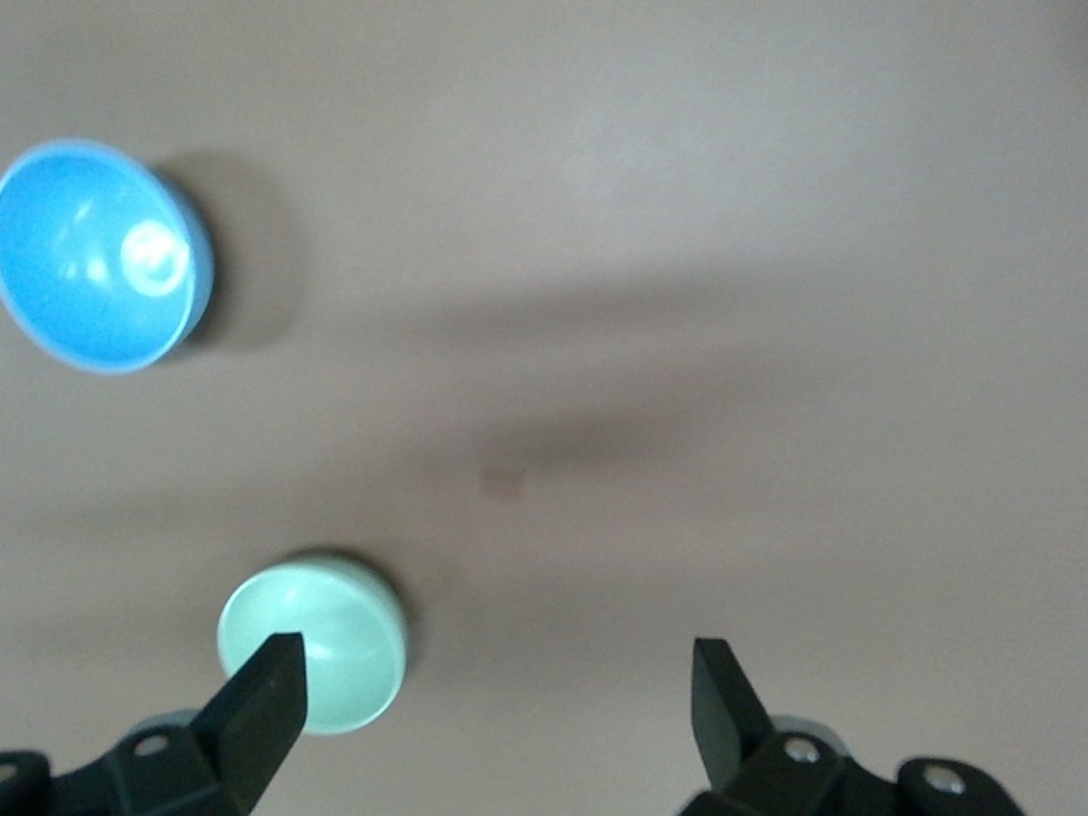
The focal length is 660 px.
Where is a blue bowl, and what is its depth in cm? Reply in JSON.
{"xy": [104, 245], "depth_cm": 41.7}
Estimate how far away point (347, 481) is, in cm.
48.2
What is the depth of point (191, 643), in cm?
54.2
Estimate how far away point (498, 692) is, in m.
0.521
